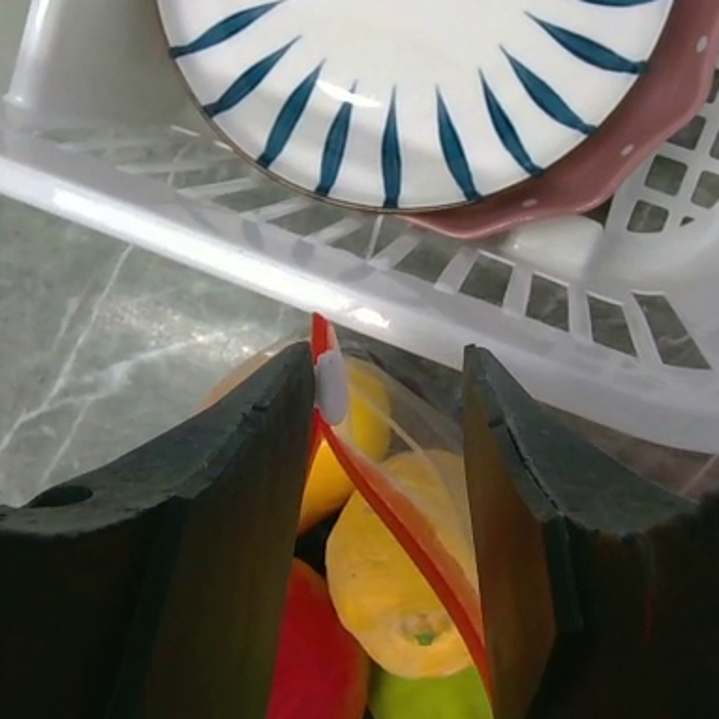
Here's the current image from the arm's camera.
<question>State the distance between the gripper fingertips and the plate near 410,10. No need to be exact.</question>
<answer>Looks like 7 in.</answer>
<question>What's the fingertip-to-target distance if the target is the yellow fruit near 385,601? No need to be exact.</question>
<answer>I estimate 4 in.</answer>
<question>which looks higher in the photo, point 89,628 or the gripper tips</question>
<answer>In the photo, the gripper tips appear higher than point 89,628.</answer>
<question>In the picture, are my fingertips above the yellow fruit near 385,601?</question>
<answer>Yes.</answer>
